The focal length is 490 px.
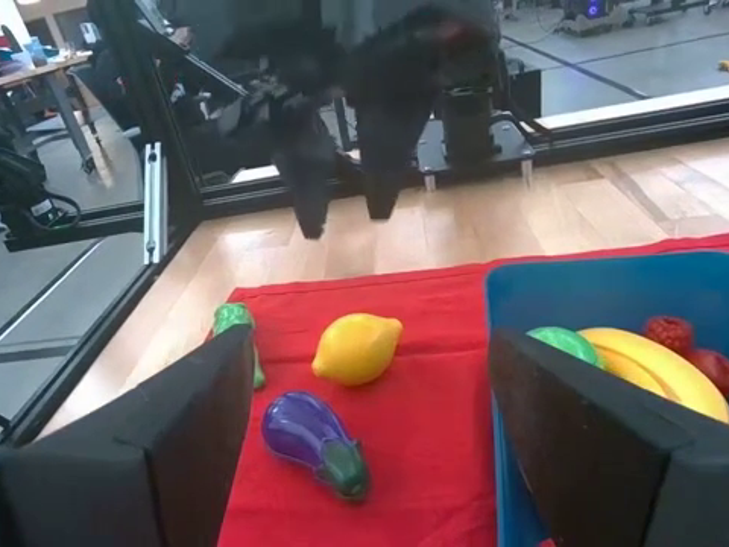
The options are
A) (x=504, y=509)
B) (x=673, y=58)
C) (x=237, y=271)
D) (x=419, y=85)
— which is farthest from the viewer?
(x=673, y=58)

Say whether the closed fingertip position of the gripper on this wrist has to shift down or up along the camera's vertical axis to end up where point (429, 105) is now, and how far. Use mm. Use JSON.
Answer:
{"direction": "up", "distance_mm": 109}

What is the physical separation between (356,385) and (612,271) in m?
0.159

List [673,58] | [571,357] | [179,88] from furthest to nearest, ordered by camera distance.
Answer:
[673,58] > [179,88] > [571,357]

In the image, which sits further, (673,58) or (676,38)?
(676,38)

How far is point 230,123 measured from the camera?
327mm

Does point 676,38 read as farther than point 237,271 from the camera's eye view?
Yes

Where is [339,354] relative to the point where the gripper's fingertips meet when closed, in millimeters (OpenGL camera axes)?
(-19, -31, -189)

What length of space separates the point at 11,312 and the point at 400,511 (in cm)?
268.0

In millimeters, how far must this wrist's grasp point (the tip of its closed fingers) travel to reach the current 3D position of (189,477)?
52

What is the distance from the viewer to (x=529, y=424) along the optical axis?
9.0 cm

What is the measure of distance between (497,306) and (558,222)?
0.204m

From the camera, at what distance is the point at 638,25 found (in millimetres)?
4456

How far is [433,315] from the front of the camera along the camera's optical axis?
14.29 inches

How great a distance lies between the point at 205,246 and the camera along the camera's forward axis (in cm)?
54.8

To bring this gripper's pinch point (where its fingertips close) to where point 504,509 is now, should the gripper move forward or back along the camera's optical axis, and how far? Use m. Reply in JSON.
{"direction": "forward", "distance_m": 0.056}

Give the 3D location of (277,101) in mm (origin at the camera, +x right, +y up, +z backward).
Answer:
(-53, 105, -294)

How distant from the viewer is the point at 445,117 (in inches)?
21.95

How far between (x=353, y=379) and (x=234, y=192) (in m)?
0.403

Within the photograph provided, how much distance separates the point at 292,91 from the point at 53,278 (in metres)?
2.807

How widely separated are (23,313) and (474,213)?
8.171 feet

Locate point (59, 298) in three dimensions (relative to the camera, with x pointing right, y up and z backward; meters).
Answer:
(-1.502, -0.123, -2.308)

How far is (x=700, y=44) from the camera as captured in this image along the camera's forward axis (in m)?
3.783

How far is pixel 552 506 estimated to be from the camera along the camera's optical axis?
0.277 feet

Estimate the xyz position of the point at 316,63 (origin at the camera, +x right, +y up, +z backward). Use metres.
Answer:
(-0.027, 0.117, -0.270)

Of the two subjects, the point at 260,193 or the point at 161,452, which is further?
the point at 260,193

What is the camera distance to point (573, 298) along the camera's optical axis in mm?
282
